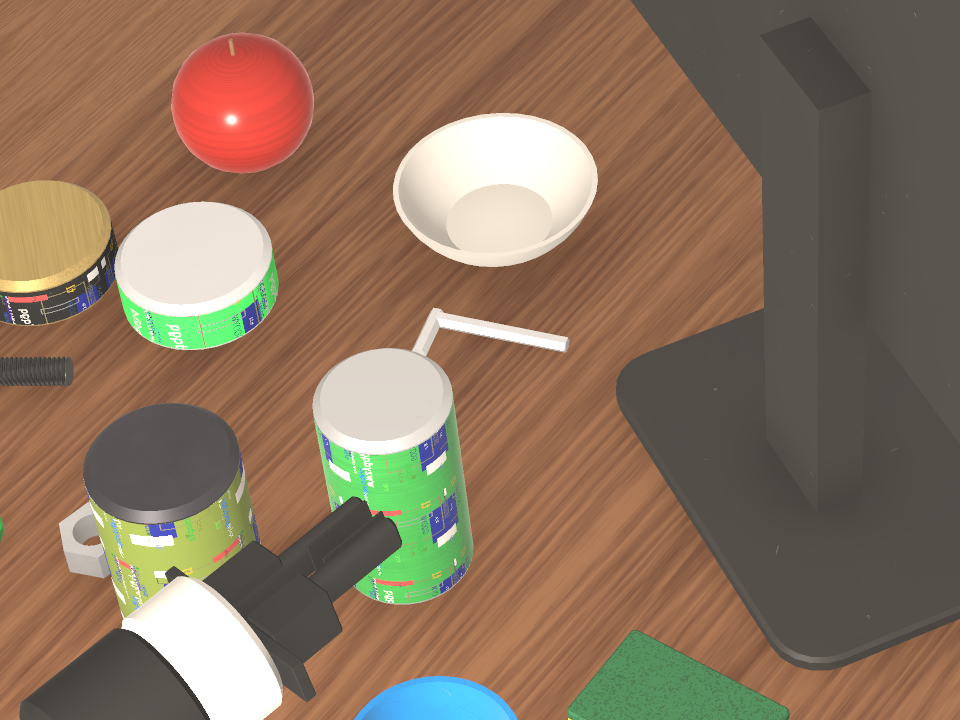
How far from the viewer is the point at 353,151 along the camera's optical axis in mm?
1647

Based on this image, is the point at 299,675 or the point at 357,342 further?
the point at 357,342

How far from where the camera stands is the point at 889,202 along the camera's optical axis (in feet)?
4.154

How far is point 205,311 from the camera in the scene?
152.8cm

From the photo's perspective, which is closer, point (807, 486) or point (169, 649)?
point (169, 649)

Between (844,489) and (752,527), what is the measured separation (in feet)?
0.160

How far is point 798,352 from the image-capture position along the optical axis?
1370mm

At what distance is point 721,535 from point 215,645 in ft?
0.992

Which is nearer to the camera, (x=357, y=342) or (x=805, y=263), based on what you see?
(x=805, y=263)

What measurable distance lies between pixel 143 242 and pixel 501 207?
0.649ft

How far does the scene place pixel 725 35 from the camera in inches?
54.71

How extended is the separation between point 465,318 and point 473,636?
0.672 ft

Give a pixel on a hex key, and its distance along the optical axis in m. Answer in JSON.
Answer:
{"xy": [486, 331], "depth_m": 1.537}

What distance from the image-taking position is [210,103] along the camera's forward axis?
5.220 feet

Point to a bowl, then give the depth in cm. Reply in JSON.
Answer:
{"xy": [495, 188], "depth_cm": 161.2}

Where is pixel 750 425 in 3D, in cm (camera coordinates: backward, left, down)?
(-147.2, -13.7, 3.3)

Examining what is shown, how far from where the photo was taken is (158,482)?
1.347m

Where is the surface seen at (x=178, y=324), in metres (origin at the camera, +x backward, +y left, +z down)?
(-1.534, 0.159, -0.019)

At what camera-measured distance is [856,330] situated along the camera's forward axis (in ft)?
4.409
